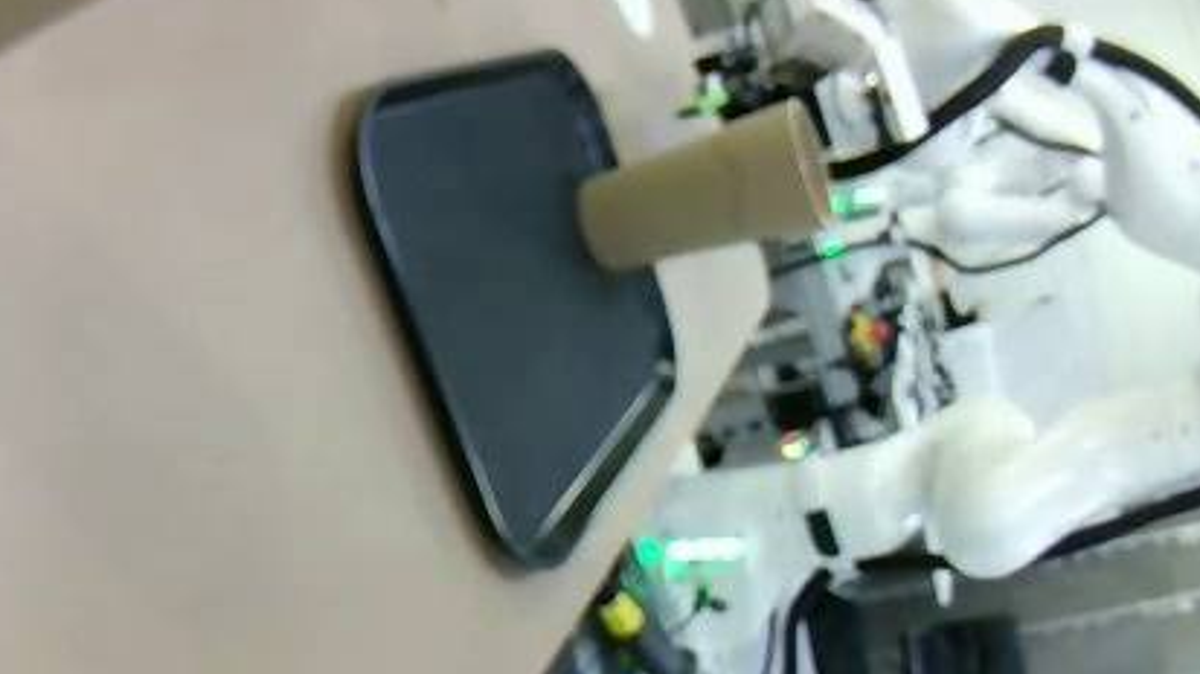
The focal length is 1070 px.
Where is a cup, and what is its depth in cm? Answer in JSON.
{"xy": [748, 181], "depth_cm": 63.7}
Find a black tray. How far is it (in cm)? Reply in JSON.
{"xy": [541, 347], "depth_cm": 61.6}
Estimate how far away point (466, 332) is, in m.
0.546
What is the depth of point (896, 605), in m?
3.481
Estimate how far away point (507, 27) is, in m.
0.677
